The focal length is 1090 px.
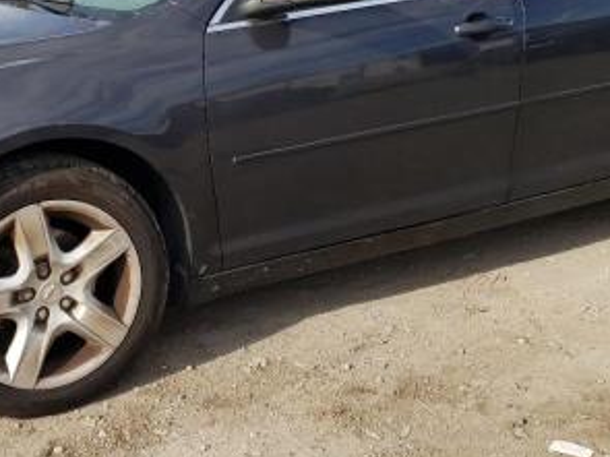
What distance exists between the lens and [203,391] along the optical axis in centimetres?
335

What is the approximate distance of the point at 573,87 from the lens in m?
4.08

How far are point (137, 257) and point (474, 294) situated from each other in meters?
1.43

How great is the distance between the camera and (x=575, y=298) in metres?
4.10

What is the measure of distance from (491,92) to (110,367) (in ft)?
5.32

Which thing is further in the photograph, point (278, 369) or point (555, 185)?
point (555, 185)

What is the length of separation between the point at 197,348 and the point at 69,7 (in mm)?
1197

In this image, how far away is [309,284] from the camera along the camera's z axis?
4.15 m

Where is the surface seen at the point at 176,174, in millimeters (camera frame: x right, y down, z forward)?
(-380, -159, 3226)

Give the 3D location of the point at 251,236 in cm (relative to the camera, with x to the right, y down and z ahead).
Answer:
(-17, 2, 344)

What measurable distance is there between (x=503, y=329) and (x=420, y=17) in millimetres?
1094

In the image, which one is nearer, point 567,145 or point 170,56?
point 170,56

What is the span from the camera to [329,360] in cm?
356

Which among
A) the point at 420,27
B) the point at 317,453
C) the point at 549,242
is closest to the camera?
the point at 317,453

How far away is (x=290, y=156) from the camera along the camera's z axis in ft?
11.2

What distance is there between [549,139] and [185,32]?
1.53 metres

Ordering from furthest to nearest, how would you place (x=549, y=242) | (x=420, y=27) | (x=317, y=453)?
(x=549, y=242)
(x=420, y=27)
(x=317, y=453)

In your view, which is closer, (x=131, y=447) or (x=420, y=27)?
(x=131, y=447)

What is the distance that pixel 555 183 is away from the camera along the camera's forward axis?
13.7 feet

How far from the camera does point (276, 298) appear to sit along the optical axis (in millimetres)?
4028

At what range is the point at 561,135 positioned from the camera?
13.5 feet

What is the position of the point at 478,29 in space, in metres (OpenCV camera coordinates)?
(0.59, -0.68, 3.77)

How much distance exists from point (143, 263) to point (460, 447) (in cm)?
103
